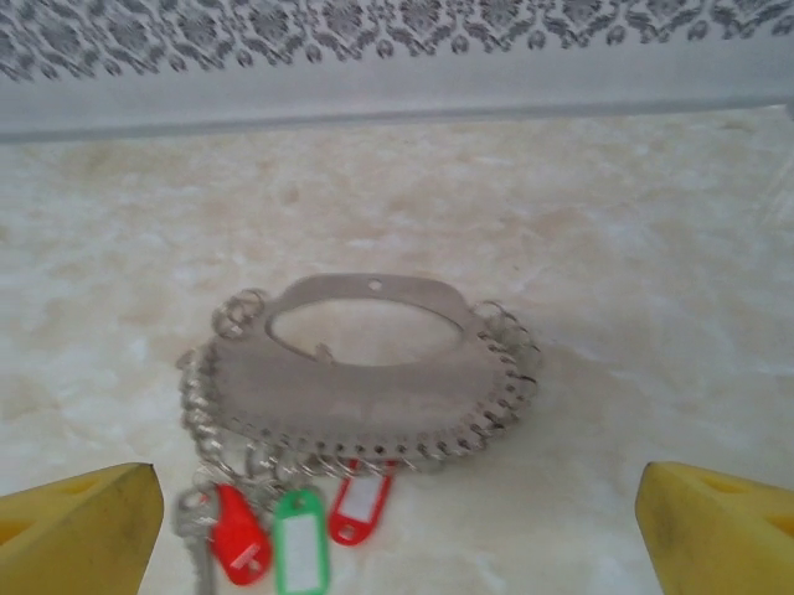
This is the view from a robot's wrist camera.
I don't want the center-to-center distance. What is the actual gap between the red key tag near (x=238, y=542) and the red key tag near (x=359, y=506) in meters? 0.026
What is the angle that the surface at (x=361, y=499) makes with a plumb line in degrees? 84
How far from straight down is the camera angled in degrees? 37
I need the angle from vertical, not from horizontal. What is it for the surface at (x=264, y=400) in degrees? 89
